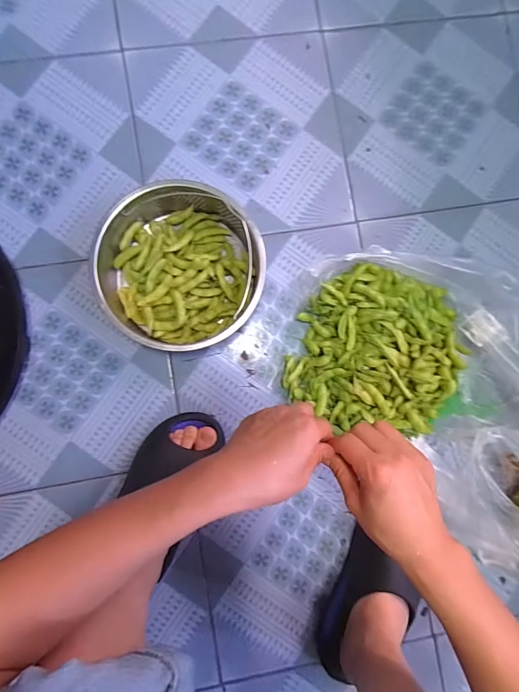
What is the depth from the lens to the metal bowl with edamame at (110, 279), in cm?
49.8
